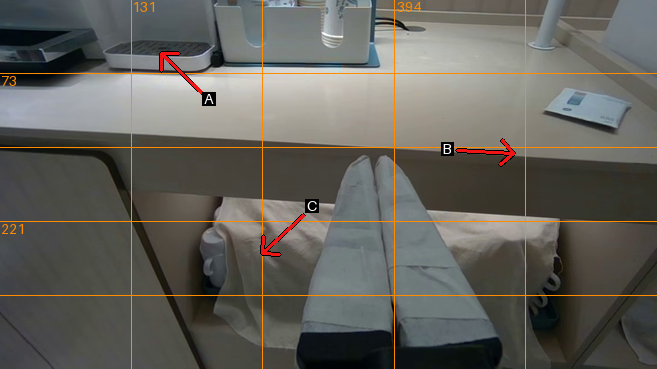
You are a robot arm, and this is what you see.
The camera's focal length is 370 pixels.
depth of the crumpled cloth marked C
799 mm.
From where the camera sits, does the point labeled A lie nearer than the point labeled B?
No.
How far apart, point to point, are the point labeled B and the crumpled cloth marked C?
543 mm.
